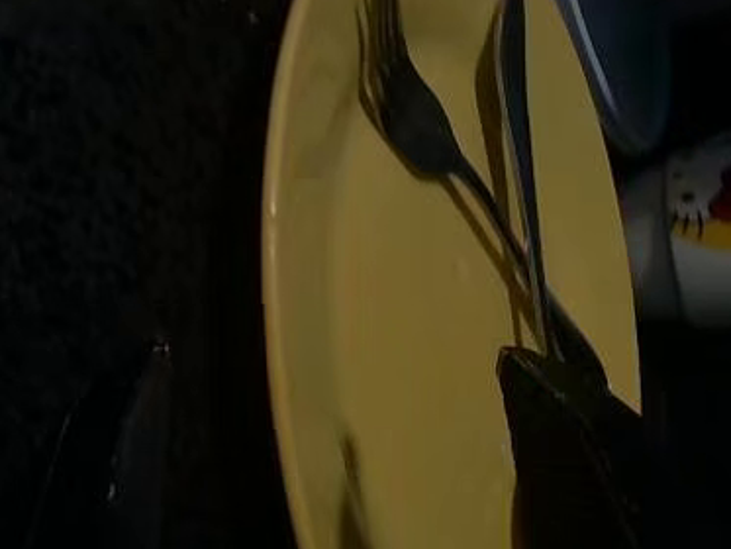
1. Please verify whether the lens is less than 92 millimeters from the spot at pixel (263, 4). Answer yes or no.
No.
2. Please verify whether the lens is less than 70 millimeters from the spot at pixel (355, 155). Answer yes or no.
No.
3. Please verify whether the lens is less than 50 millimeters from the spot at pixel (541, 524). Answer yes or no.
No.
